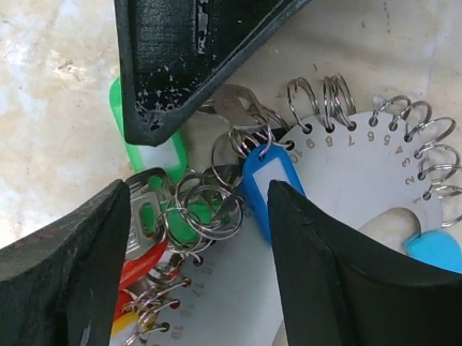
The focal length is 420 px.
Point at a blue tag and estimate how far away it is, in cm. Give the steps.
Position in the image: (437, 249)
Endpoints: (410, 239), (461, 256)
Size in the image = √((461 - 410)² + (256 - 239)²) = 54 px
True size ≈ 2.5 cm
Distance = focal length × true size / size in the image = 420 × 2.5 / 54 = 19.4 cm
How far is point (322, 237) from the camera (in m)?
0.090
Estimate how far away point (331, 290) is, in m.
0.077
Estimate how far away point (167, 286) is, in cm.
16.5
